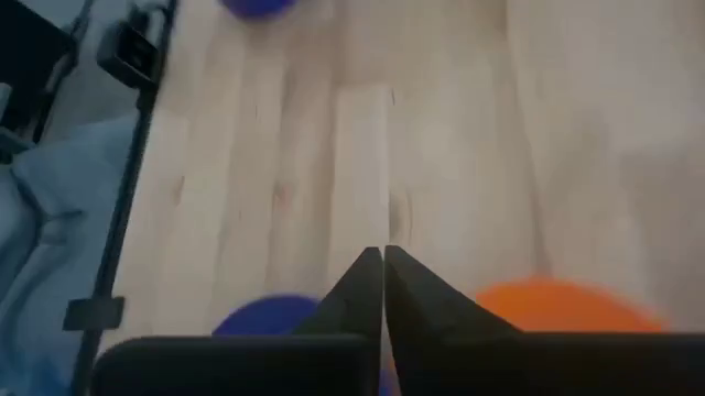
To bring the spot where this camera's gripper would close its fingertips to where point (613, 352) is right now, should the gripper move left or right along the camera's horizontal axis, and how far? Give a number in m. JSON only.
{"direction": "right", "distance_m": 0.016}

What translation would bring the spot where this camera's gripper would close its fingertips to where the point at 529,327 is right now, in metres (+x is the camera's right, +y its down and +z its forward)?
(0.070, 0.039, 0.053)

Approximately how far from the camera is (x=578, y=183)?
0.214m

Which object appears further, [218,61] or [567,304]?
[218,61]

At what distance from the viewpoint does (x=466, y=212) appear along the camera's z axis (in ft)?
0.752

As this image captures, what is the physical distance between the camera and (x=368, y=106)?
28.0cm

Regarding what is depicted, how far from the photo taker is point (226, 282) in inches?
10.57

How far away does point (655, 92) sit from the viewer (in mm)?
217

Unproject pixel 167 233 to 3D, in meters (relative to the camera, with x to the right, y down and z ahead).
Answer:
(-0.155, 0.027, 0.302)

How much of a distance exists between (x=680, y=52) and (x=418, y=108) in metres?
0.162

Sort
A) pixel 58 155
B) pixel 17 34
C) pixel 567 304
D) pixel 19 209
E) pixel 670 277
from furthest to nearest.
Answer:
1. pixel 17 34
2. pixel 58 155
3. pixel 19 209
4. pixel 670 277
5. pixel 567 304

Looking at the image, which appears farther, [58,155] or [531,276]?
[58,155]

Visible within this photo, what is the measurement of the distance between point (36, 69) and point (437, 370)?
102.58 inches

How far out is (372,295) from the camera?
0.073 metres

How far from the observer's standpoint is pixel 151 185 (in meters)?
0.328

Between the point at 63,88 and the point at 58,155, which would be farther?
the point at 63,88

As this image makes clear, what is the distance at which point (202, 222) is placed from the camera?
295 mm

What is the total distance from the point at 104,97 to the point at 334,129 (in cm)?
203.1

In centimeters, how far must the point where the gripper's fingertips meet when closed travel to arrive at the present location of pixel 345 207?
15.0

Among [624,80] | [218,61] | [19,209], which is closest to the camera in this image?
[624,80]

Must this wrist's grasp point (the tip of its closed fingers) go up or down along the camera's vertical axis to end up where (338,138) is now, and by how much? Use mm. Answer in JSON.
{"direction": "up", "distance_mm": 68}

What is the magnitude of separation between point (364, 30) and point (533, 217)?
0.678 feet

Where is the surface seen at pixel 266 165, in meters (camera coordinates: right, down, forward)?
(-0.069, -0.029, 0.293)

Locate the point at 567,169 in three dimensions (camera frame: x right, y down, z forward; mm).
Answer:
(132, -19, 218)

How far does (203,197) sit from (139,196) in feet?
0.243

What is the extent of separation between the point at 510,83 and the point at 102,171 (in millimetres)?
679

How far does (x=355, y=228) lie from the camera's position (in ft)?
0.820
